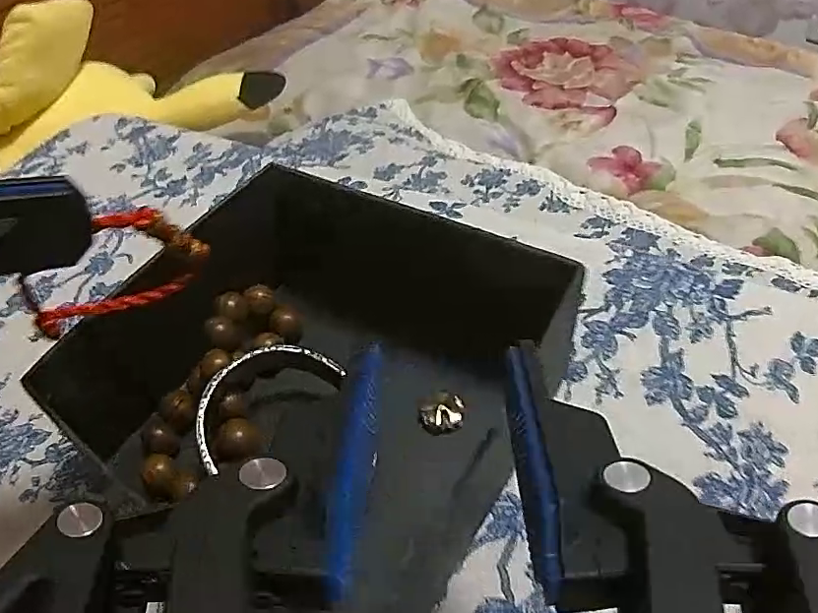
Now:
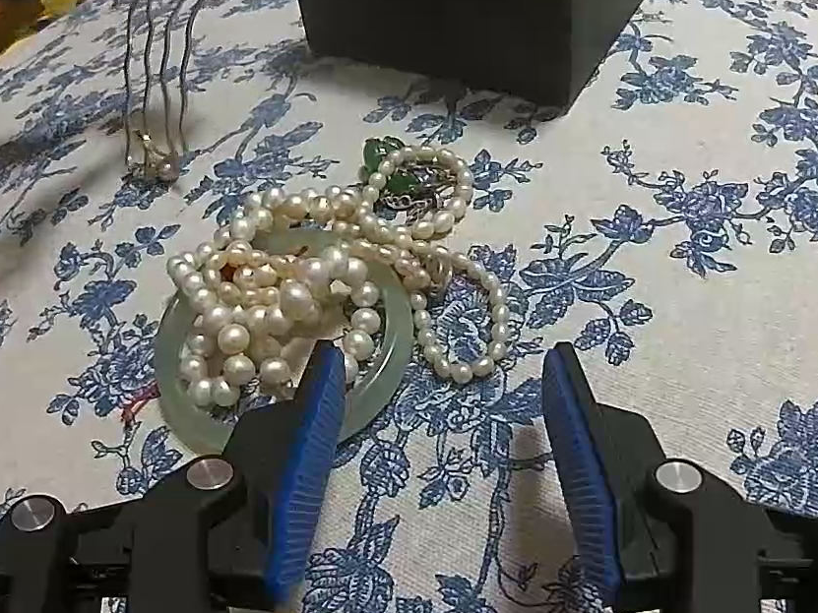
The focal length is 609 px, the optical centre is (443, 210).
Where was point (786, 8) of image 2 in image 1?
[768, 378]
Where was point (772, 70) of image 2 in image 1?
hidden
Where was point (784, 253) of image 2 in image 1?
out of view
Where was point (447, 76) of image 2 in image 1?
hidden
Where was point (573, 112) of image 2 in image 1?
out of view
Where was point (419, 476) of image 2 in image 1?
out of view
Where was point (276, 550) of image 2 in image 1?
on the gripper
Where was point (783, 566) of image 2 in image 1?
on the gripper
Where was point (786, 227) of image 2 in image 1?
out of view
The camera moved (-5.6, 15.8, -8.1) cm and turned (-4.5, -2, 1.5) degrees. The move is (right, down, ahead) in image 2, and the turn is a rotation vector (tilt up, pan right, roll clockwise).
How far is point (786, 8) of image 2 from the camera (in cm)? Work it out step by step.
In image 1: (768, 378)
Lens distortion: too large to triangulate
Depth by eye ≈ 28.5 cm
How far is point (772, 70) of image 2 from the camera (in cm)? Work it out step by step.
In image 1: hidden, so can't triangulate
Depth by eye ≈ 23.8 cm
